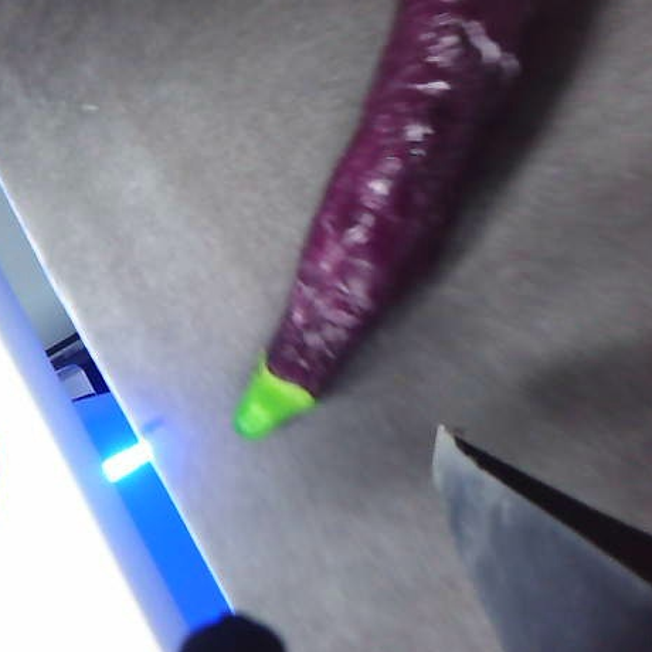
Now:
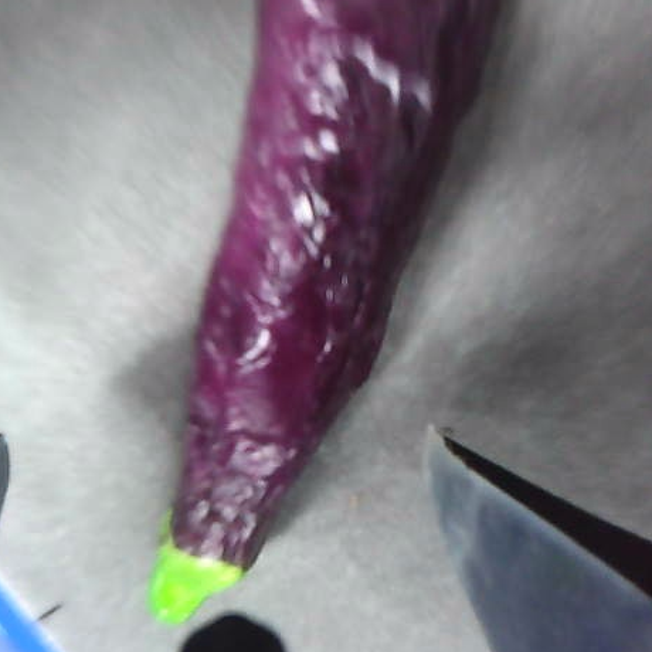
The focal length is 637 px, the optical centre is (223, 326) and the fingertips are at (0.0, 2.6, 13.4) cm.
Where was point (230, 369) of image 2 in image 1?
[337, 240]
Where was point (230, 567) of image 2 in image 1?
[306, 393]
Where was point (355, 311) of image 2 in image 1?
[434, 213]
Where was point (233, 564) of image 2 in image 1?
[308, 391]
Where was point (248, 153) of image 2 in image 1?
[380, 86]
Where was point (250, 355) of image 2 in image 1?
[355, 229]
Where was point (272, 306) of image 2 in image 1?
[378, 199]
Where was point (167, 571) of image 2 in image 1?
[256, 394]
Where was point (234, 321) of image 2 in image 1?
[347, 206]
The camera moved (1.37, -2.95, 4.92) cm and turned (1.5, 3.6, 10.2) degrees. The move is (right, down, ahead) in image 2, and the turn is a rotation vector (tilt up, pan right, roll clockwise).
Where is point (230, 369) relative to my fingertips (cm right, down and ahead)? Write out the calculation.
Same point in image 1: (337, 240)
Lens distortion: small
Corrected for the turn = (337, 240) rotated by (-1.5, -3.6, -10.2) degrees = (281, 242)
Shift in y = 242 - 369 = -127 px
Pixels from centre = 242 - 326 = -84 px
Depth = (focal length · move down - pixels from centre · move ahead) / shift = (637 · (-2.95) - (-84) · 4.92) / (-127) = (-1879.15 - (-413.28)) / (-127) = -1465.87 / (-127) = 11.5 cm
Right of the camera = (x - centre x) · depth / focal length = (230 - 223) · 11.5 / 637 = 0.1 cm
Down from the camera = (y - centre y) · depth / focal length = (369 - 326) · 11.5 / 637 = 0.8 cm
From the fingertips = (right, down, depth) - fingertips = (0.1, 0.8, 11.5) - (0.0, 2.6, 13.4) = (0.1, -1.8, -1.9) cm
If I closed now, would that point be between the fingertips? no
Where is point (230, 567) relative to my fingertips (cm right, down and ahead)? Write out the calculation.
Same point in image 1: (306, 393)
Lens distortion: small
Corrected for the turn = (306, 393) rotated by (-1.5, -3.6, -10.2) degrees = (278, 397)
Shift in y = 397 - 567 = -170 px
Pixels from centre = 397 - 326 = 71 px
Depth = (focal length · move down - pixels from centre · move ahead) / shift = (637 · (-2.95) - 71 · 4.92) / (-170) = (-1879.15 - 349.32) / (-170) = -2228.47 / (-170) = 13.1 cm
Right of the camera = (x - centre x) · depth / focal length = (230 - 223) · 13.1 / 637 = 0.1 cm
Down from the camera = (y - centre y) · depth / focal length = (567 - 326) · 13.1 / 637 = 5.0 cm
From the fingertips = (right, down, depth) - fingertips = (0.1, 5.0, 13.1) - (0.0, 2.6, 13.4) = (0.1, 2.4, -0.3) cm
If I closed now, would that point be between the fingertips? no
